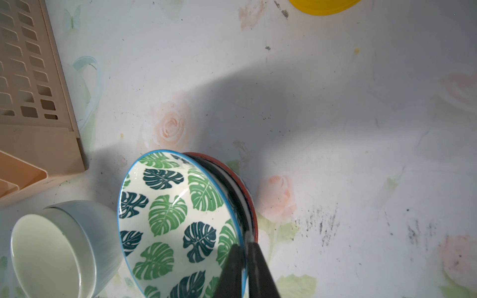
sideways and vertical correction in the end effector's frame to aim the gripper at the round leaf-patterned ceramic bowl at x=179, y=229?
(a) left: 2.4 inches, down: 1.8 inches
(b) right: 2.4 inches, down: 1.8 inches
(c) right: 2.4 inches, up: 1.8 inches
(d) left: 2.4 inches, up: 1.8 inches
a

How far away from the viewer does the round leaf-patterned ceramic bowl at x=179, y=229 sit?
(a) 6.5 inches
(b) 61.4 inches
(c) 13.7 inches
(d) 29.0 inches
a

